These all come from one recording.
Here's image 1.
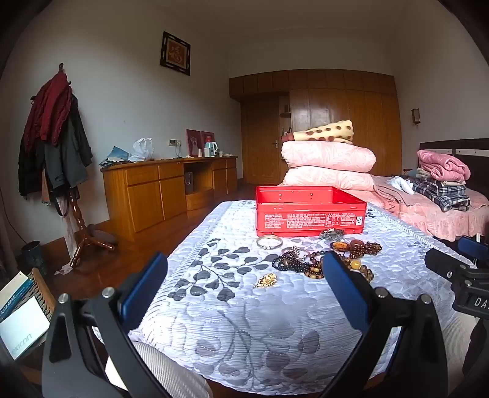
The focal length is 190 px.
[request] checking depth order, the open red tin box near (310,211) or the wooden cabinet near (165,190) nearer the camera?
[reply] open red tin box
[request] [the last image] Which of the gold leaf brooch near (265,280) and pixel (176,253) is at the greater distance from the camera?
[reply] pixel (176,253)
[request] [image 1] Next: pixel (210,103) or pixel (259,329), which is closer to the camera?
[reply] pixel (259,329)
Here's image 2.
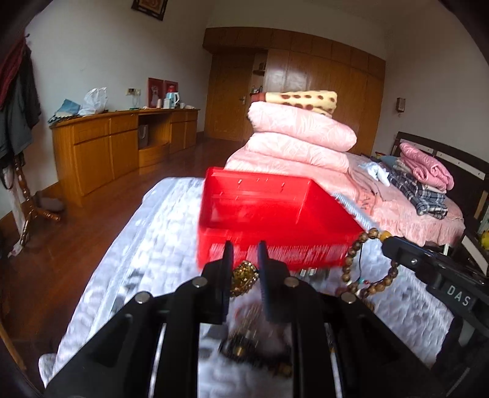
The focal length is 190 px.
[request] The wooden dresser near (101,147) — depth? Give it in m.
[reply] 1.15
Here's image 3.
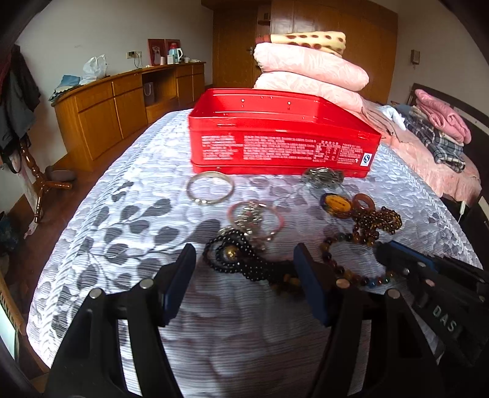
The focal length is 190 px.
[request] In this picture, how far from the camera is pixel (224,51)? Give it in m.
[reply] 3.03
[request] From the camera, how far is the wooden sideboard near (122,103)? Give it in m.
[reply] 1.22
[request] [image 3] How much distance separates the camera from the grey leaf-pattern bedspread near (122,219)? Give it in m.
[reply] 0.15
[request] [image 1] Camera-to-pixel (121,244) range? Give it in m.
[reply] 1.39
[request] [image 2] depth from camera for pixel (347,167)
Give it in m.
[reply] 1.01
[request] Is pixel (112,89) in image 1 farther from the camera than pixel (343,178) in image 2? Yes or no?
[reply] yes
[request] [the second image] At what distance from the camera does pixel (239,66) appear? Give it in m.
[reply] 3.28
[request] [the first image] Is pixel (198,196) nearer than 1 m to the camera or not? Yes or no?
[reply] no
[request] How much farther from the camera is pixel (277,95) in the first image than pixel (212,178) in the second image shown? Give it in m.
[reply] 3.21
